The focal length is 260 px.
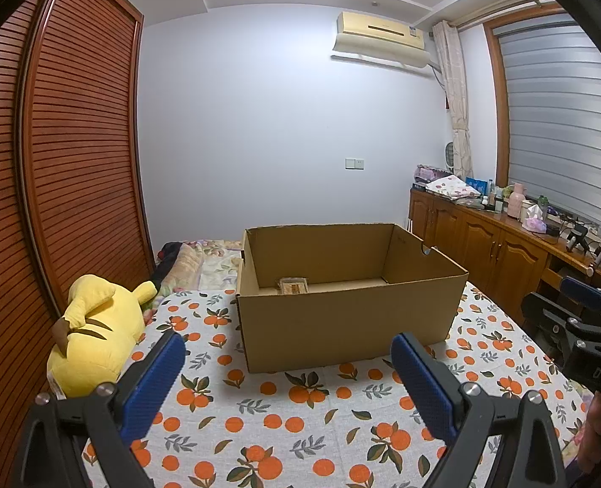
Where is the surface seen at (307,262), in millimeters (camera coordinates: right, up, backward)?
(15, -37, -511)

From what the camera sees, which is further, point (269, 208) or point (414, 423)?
point (269, 208)

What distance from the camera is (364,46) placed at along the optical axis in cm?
165.3

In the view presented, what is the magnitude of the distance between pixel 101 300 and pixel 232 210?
174.7 centimetres

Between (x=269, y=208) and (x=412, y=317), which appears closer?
(x=412, y=317)

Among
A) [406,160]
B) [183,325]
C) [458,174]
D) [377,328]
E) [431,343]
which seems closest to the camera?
[377,328]

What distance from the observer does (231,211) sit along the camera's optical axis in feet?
7.157

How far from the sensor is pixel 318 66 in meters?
1.835

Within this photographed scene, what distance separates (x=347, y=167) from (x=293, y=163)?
1.563 ft

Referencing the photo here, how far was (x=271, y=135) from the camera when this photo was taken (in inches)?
79.01

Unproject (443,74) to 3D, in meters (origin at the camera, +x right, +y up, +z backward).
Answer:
(1.294, 1.539, -1.695)

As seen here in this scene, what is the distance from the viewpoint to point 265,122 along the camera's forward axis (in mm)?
1961

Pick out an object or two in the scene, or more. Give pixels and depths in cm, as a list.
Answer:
- box (345, 322): 28.8 cm
- cloth (274, 435): 21.5 cm

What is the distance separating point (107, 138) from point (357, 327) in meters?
1.119

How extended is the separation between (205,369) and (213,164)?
6.569 feet

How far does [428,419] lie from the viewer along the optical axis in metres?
0.063

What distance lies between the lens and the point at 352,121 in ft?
6.723

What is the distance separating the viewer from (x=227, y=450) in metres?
0.192
